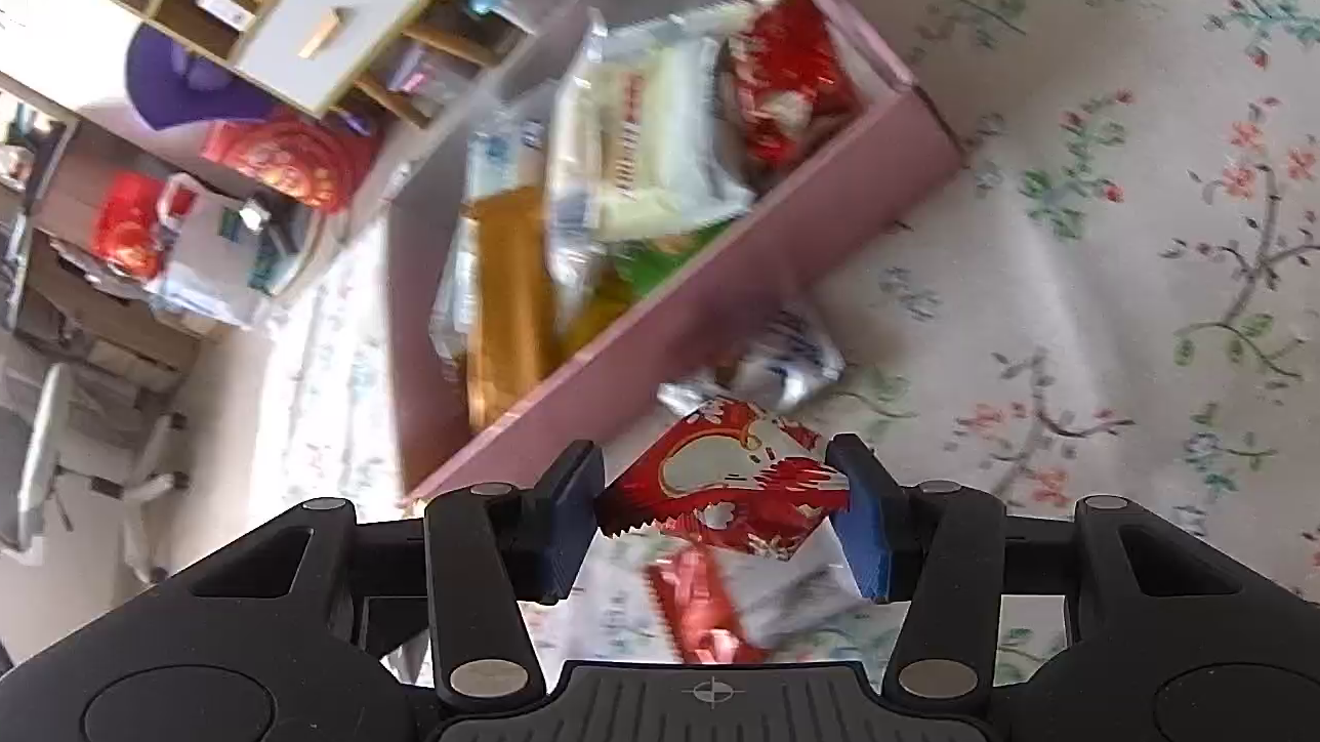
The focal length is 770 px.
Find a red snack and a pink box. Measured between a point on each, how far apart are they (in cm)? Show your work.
Red snack: at (791, 79), depth ≈ 23.6 cm
Pink box: at (899, 153), depth ≈ 22.8 cm
Offset in the image plane ≈ 4.0 cm
Depth offset = 23.6 − 22.8 = 0.8 cm
Distance = √(offset in the image plane² + depth offset²) = √(4.0² + 0.8²) = 4.1 cm
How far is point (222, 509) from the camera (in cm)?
152.5
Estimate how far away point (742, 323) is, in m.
0.26
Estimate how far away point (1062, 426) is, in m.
0.19
